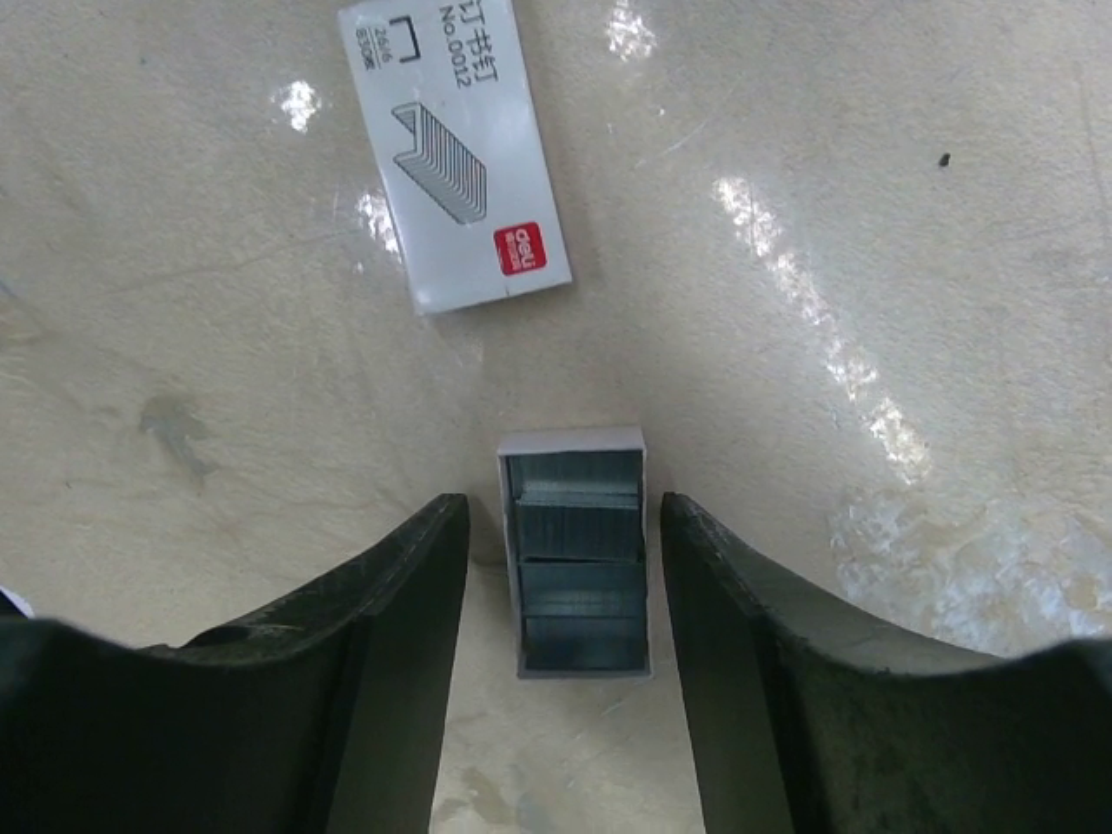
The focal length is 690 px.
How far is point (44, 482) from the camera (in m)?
0.16
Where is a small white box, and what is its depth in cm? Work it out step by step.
Position in the image: (438, 68)
Opposite edges: (377, 162), (535, 127)
Size in pixels = √((535 − 377)² + (162 − 127)²) = 162 px
Real size ≈ 2.9 cm
Depth = focal length × real size ÷ size in pixels = 690 × 2.9 ÷ 162 = 12.4 cm
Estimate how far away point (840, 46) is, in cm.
12.5
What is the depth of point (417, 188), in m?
0.12
